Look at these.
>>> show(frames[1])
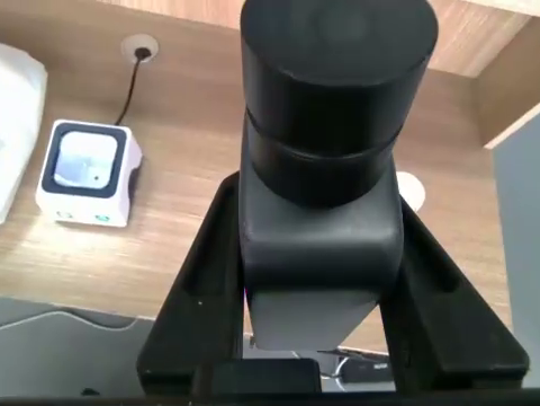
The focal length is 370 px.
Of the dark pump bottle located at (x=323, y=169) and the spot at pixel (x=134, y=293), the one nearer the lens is the dark pump bottle located at (x=323, y=169).
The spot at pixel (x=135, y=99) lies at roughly 55.5 cm from the camera.
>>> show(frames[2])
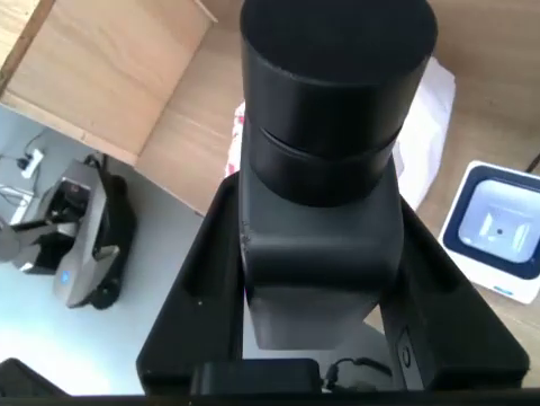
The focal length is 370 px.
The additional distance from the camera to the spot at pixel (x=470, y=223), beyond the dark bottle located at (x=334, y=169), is 29.1 cm.
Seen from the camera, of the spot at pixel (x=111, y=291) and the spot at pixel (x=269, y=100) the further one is the spot at pixel (x=111, y=291).
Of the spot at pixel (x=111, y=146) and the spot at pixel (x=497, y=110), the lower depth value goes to the spot at pixel (x=497, y=110).
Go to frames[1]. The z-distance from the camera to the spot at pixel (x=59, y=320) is 106.8 cm.
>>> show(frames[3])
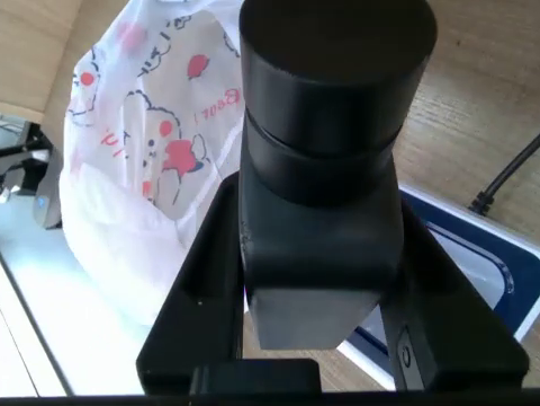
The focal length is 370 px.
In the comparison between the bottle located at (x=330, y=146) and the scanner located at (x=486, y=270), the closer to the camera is the bottle.
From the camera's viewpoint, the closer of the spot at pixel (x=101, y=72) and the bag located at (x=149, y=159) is the spot at pixel (x=101, y=72).
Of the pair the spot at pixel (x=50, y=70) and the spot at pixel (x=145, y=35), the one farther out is the spot at pixel (x=50, y=70).
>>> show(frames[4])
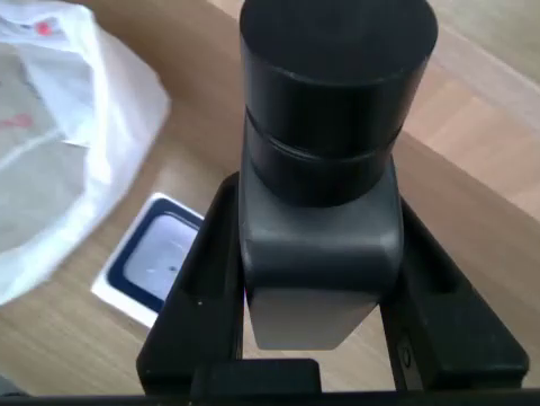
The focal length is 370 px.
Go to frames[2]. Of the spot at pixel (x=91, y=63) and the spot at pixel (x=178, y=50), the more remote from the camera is the spot at pixel (x=178, y=50).
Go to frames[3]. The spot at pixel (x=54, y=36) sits 55.7 cm from the camera.
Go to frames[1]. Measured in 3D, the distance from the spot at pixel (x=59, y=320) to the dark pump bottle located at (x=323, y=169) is 122.7 cm.
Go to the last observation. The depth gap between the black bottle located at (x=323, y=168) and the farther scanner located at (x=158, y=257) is 26.7 cm.
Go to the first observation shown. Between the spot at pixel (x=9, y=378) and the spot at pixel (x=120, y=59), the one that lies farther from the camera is the spot at pixel (x=9, y=378).
